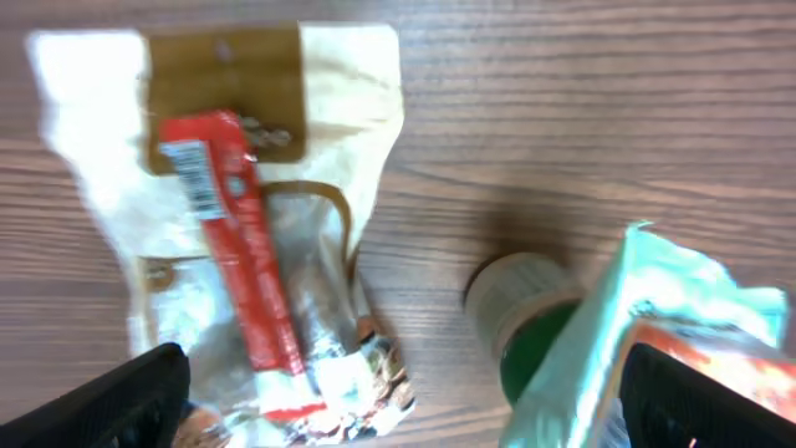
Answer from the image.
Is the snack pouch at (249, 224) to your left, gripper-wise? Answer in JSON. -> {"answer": true}
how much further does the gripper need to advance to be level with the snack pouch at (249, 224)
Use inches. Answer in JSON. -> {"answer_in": 3.7}
